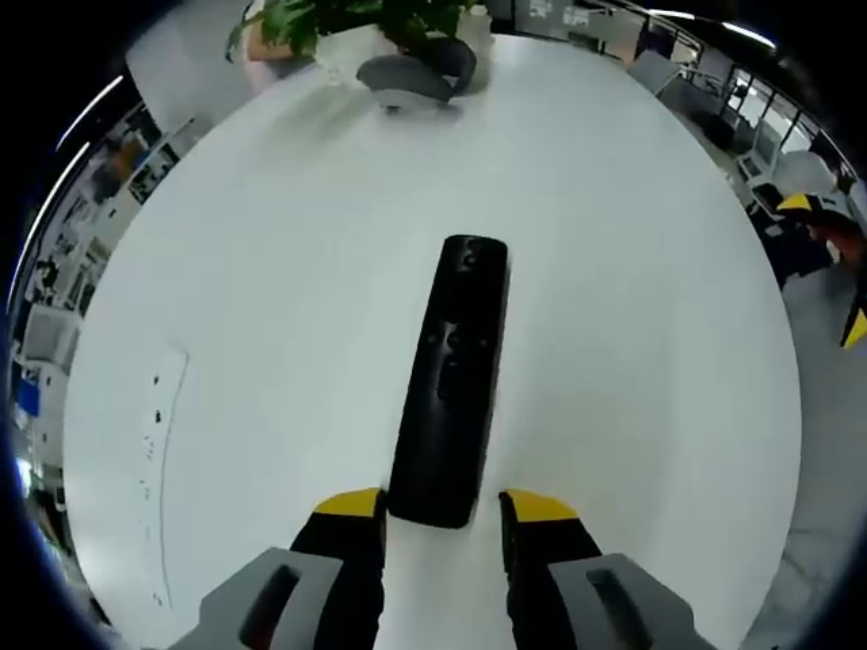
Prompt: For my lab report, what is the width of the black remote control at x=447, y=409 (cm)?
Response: About 4 cm, judging by the image.

